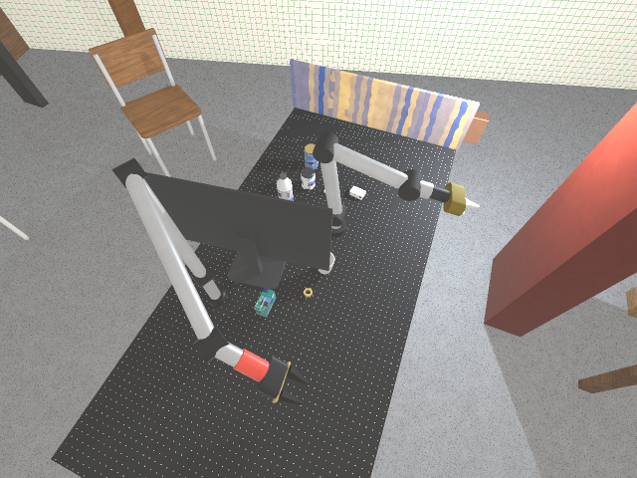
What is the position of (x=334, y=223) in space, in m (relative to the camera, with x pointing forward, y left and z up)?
(1.425, -0.070, 0.066)

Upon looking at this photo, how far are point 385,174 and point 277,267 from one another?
1.954 ft

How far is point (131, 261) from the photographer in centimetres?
221.6

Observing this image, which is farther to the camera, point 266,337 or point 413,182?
point 266,337

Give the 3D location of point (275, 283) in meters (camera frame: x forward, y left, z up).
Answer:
(1.368, 0.177, -0.181)

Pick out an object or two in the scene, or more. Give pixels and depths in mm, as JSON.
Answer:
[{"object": "bottle", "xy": [285, 187], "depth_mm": 1489}, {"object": "box", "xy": [265, 302], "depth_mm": 1266}, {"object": "monitor", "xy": [250, 226], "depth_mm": 1137}]

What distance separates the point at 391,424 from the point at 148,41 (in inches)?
107.67

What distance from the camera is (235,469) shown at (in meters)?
1.04

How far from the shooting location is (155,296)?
2.08 m

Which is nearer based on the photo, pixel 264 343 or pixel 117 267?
pixel 264 343

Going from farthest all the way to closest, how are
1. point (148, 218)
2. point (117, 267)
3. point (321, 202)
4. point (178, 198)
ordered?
point (117, 267) → point (321, 202) → point (178, 198) → point (148, 218)

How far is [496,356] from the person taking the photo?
189.5cm

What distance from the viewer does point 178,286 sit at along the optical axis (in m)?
0.77

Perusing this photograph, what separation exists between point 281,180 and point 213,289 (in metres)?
0.55

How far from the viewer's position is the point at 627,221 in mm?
1084

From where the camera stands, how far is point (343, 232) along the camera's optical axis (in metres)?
1.50

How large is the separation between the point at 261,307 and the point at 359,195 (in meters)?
0.71

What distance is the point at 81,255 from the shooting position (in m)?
2.24
